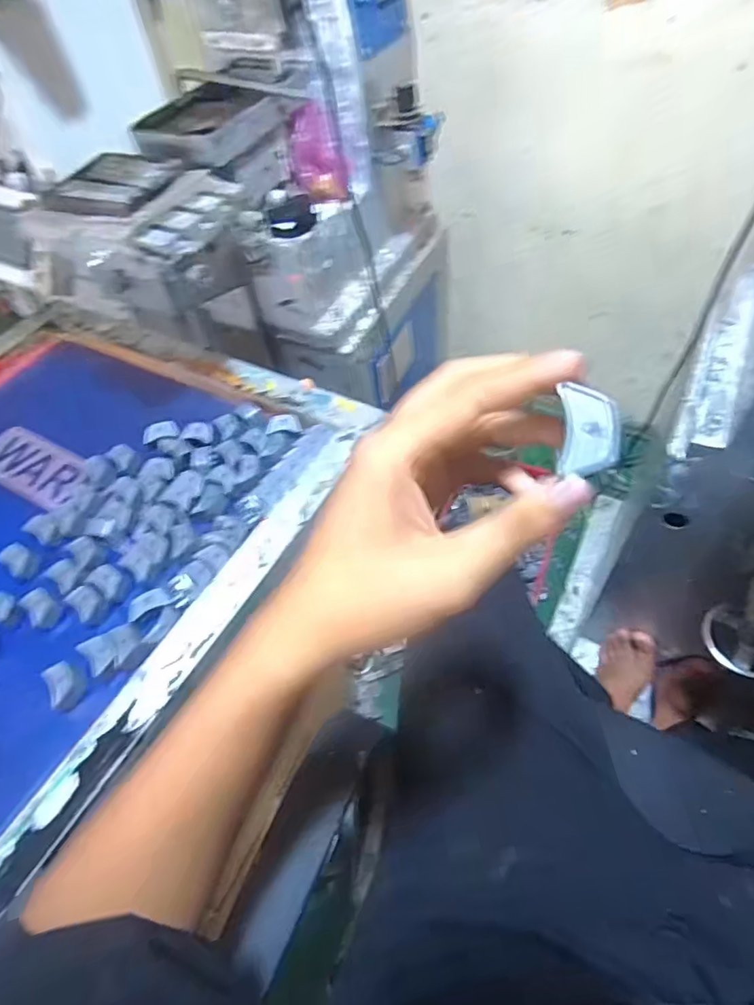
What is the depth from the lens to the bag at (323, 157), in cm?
66.5
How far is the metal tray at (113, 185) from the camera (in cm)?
50.6
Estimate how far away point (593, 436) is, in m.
0.214
